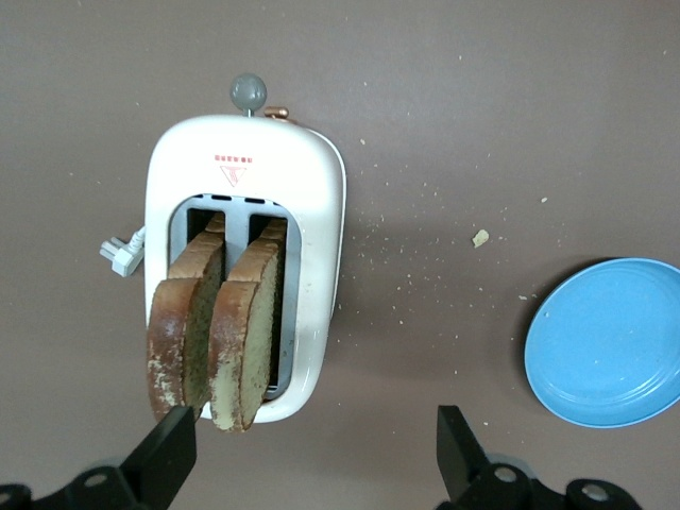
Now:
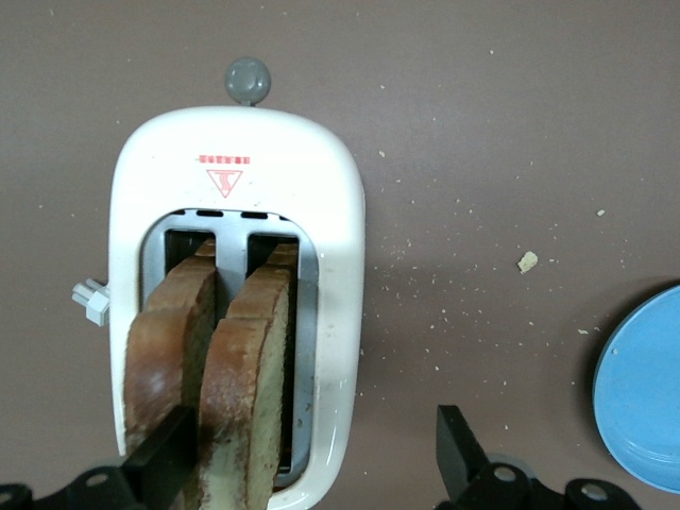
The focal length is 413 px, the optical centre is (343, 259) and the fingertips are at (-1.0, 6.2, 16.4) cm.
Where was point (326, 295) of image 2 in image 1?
[306, 262]
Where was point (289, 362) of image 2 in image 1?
[276, 313]
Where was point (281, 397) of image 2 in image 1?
[269, 338]
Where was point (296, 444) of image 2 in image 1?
[282, 369]
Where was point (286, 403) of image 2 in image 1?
[274, 342]
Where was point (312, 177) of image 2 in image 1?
[299, 174]
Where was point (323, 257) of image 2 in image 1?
[304, 234]
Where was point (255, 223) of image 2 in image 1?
[255, 206]
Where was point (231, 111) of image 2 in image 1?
[237, 120]
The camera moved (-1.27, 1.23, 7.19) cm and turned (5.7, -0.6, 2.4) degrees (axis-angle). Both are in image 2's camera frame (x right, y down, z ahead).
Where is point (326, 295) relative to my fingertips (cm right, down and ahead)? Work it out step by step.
In image 1: (306, 262)
Lens distortion: small
Corrected for the turn = (306, 262) rotated by (-5.7, 0.6, -2.4) degrees = (311, 305)
Parallax in x = 311 − 326 = -15 px
Pixels from centre = 311 − 343 = -32 px
Depth = (focal length × move right − pixels from centre × move ahead) / parallax = (413 × (-1.27) − (-32) × 7.19) / (-15) = (-524.51 − (-230.08)) / (-15) = -294.43 / (-15) = 19.6 cm
Right of the camera = (x − centre x) × depth / focal length = (326 − 343) × 19.6 / 413 = -0.8 cm
Down from the camera = (y − centre y) × depth / focal length = (295 − 259) × 19.6 / 413 = 1.7 cm
Offset = (right, down, depth) − fingertips = (-0.8, 1.7, 19.6) − (-1.0, 6.2, 16.4) = (0.2, -4.5, 3.2) cm
If I closed now, would that point be between the fingertips? no
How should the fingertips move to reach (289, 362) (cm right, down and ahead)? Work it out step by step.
In image 1: (276, 313)
Lens distortion: small
Corrected for the turn = (276, 313) rotated by (-5.7, 0.6, -2.4) degrees = (282, 358)
Parallax in x = 282 − 289 = -7 px, too small to triangulate
Depth ≈ 22.3 cm
Right of the camera = (x − centre x) × depth / focal length = (289 − 343) × 22.3 / 413 = -2.9 cm
Down from the camera = (y − centre y) × depth / focal length = (362 − 259) × 22.3 / 413 = 5.6 cm
Offset = (right, down, depth) − fingertips = (-2.9, 5.6, 22.3) − (-1.0, 6.2, 16.4) = (-1.9, -0.6, 5.9) cm
If I closed now, would that point be between the fingertips? no
